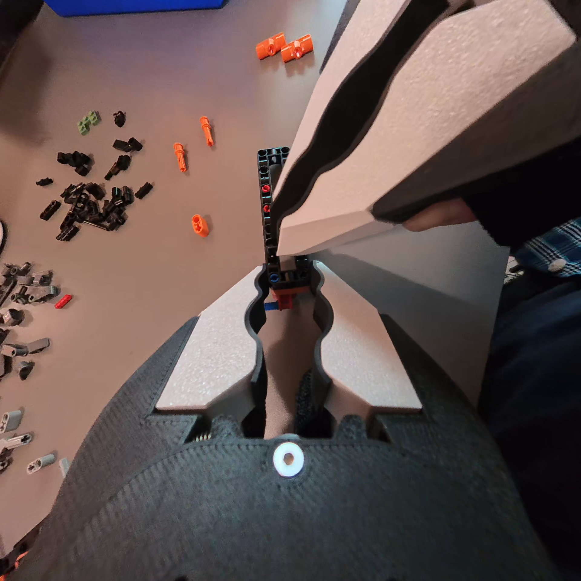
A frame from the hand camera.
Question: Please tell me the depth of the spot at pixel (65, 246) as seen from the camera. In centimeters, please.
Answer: The spot at pixel (65, 246) sits about 23 cm away.

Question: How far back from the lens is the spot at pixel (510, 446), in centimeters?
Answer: It's about 10 cm away.

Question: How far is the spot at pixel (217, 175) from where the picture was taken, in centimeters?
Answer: Looks like 19 cm.

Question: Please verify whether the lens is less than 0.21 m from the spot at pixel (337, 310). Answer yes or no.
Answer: Yes

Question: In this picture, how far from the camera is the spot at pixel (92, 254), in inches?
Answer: Somewhere near 8 in.

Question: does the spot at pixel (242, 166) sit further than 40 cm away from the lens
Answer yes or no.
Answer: No

